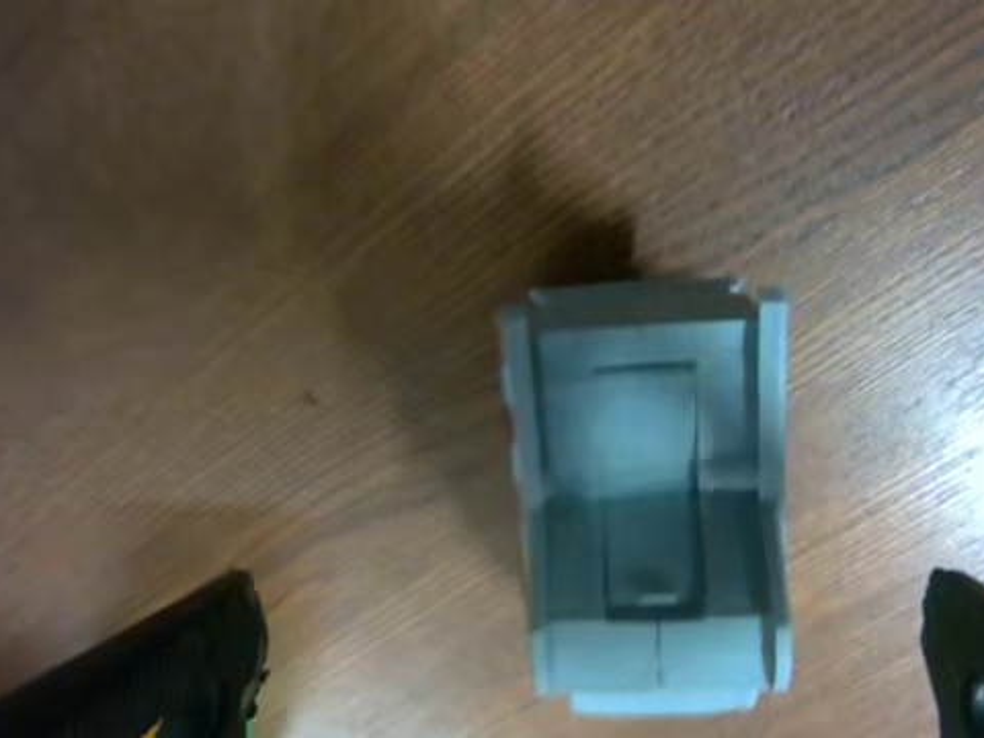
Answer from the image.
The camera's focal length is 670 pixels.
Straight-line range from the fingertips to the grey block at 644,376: 4.0 centimetres.
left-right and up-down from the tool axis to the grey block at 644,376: 1.2 centimetres to the right / 2.2 centimetres up.
